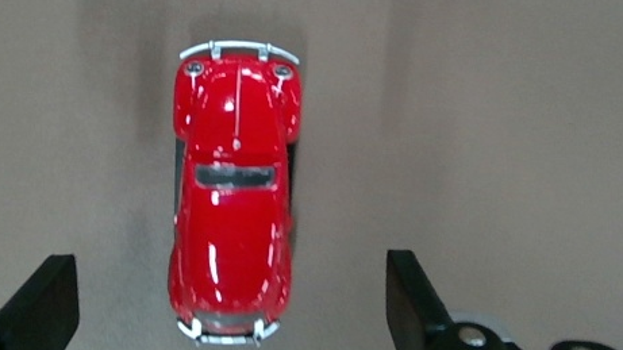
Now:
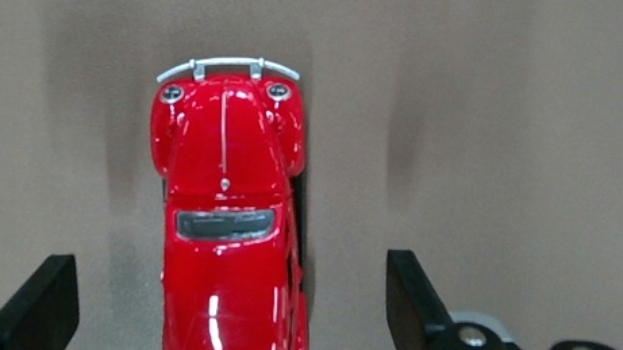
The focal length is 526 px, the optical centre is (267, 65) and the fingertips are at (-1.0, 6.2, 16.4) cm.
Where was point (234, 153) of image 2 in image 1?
[245, 120]
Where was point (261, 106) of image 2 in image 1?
[268, 82]
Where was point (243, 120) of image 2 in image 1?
[254, 93]
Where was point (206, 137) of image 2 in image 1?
[222, 105]
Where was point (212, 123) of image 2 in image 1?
[228, 94]
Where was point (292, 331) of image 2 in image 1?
[280, 271]
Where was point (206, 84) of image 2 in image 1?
[222, 62]
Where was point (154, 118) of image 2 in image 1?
[177, 88]
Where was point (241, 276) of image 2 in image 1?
[245, 219]
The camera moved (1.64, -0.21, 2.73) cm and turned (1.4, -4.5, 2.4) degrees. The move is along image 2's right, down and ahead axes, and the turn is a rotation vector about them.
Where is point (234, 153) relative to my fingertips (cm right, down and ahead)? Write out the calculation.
In image 1: (245, 120)
Lens distortion: small
Corrected for the turn = (245, 120) rotated by (-1.4, 4.5, -2.4) degrees = (289, 133)
Shift in x = 289 − 234 = 55 px
Pixels from centre = 289 − 267 = 22 px
Depth = (focal length × move right − pixels from centre × move ahead) ÷ shift = (526 × 1.64 − 22 × 2.73) ÷ 55 = (862.64 − 60.06) ÷ 55 = 802.58 ÷ 55 = 14.6 cm
Right of the camera = (x − centre x) × depth ÷ focal length = (234 − 267) × 14.6 ÷ 526 = -0.9 cm
Down from the camera = (y − centre y) × depth ÷ focal length = (153 − 65) × 14.6 ÷ 526 = 2.4 cm
Offset = (right, down, depth) − fingertips = (-0.9, 2.4, 14.6) − (-1.0, 6.2, 16.4) = (0.1, -3.8, -1.8) cm
Would the fingertips close on that exact spot? no
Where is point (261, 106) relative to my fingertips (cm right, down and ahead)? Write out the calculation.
In image 1: (268, 82)
Lens distortion: small
Corrected for the turn = (268, 82) rotated by (-1.4, 4.5, -2.4) degrees = (310, 94)
Shift in x = 310 − 261 = 49 px
Pixels from centre = 310 − 267 = 43 px
Depth = (focal length × move right − pixels from centre × move ahead) ÷ shift = (526 × 1.64 − 43 × 2.73) ÷ 49 = (862.64 − 117.39) ÷ 49 = 745.25 ÷ 49 = 15.2 cm
Right of the camera = (x − centre x) × depth ÷ focal length = (261 − 267) × 15.2 ÷ 526 = -0.2 cm
Down from the camera = (y − centre y) × depth ÷ focal length = (106 − 65) × 15.2 ÷ 526 = 1.2 cm
Offset = (right, down, depth) − fingertips = (-0.2, 1.2, 15.2) − (-1.0, 6.2, 16.4) = (0.8, -5.0, -1.2) cm
Would the fingertips close on that exact spot? no
